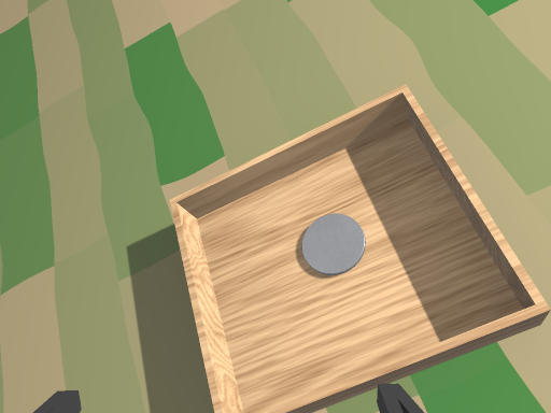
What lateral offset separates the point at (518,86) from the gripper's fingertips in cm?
10.1 centimetres right.
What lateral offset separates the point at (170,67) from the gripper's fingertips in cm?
4.3 centimetres left.
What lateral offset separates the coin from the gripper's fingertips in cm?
3.2 centimetres right.
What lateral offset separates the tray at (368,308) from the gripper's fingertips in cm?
4.1 centimetres right.
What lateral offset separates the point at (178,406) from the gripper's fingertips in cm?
2.4 centimetres left.
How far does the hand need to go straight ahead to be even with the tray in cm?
About 5.4 centimetres.
